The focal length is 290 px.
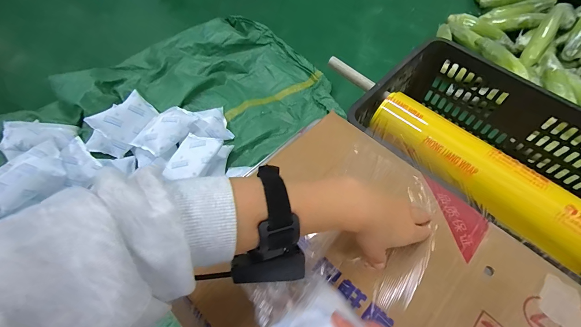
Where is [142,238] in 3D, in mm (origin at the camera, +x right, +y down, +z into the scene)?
(-92, 47, 180)

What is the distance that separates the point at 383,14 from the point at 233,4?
0.666m

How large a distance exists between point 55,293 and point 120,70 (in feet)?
3.009

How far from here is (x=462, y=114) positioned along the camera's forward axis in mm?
702

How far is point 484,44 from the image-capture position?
0.892 metres

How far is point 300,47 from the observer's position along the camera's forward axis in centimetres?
99.5

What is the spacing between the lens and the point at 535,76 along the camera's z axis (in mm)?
833

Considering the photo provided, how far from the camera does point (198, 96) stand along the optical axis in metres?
0.852

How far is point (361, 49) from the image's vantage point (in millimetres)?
992

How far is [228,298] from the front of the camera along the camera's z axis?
0.339 metres

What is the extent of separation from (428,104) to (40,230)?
0.792 meters

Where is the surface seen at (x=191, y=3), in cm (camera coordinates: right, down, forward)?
(-43.7, -70.7, 127.0)

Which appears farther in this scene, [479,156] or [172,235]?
[479,156]

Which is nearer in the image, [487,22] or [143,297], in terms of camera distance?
[143,297]

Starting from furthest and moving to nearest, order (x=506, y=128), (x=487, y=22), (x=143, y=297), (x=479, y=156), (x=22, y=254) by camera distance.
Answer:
(x=487, y=22) > (x=506, y=128) > (x=479, y=156) > (x=143, y=297) > (x=22, y=254)

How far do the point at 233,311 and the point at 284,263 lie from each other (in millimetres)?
116

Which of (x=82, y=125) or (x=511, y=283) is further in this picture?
(x=82, y=125)

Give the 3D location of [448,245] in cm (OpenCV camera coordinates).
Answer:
(21.1, 10.9, 38.3)

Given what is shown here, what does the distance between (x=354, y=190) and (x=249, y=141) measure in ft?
1.863

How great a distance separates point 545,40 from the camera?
88.9 cm

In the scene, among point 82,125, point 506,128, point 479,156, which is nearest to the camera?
point 479,156

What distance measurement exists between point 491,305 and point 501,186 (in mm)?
215

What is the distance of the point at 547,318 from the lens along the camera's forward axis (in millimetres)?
342
